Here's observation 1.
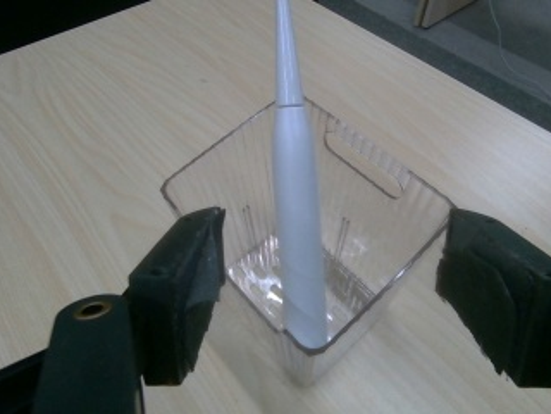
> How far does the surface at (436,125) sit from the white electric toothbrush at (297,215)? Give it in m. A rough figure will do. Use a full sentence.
A string stretched from the white electric toothbrush at (297,215) to the surface at (436,125) would measure 0.22 meters.
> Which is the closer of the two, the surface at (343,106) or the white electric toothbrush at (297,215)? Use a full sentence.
In this photo, of the surface at (343,106) and the white electric toothbrush at (297,215), the one closer to the camera is the white electric toothbrush at (297,215).
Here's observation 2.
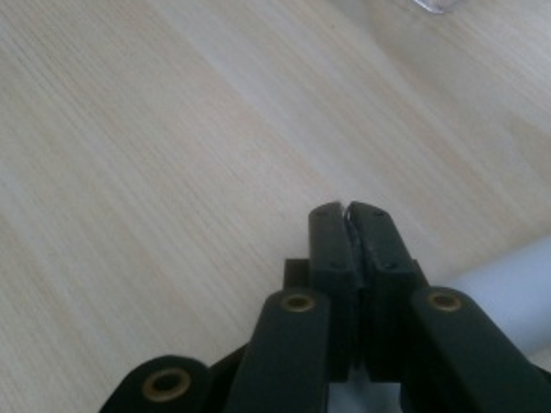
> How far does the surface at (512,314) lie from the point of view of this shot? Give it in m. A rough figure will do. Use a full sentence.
The camera sees the surface at (512,314) at a depth of 0.09 meters.
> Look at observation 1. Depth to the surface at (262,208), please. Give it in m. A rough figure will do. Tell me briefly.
The surface at (262,208) is at a depth of 0.26 meters.
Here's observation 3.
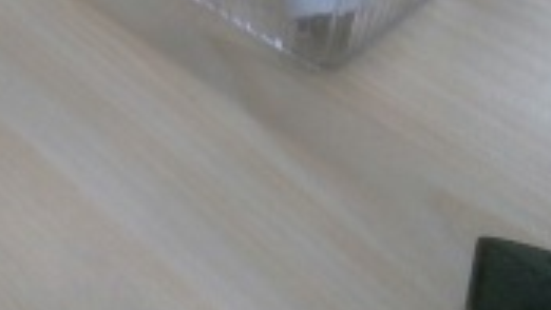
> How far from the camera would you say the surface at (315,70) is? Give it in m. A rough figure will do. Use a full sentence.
By my estimate, the surface at (315,70) is 0.22 meters from the camera.
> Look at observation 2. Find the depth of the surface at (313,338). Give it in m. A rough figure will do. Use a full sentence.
The distance from the camera to the surface at (313,338) comes out to 0.06 meters.
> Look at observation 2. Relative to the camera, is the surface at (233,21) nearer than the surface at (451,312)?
No.
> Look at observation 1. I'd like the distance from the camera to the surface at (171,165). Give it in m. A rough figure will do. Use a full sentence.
The distance from the camera to the surface at (171,165) is 0.33 meters.
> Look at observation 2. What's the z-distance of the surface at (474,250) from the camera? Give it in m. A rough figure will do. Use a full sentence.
From where the picture was taken, the surface at (474,250) is about 0.12 meters away.
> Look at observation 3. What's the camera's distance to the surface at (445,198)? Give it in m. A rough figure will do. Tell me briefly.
The surface at (445,198) is at a depth of 0.19 meters.
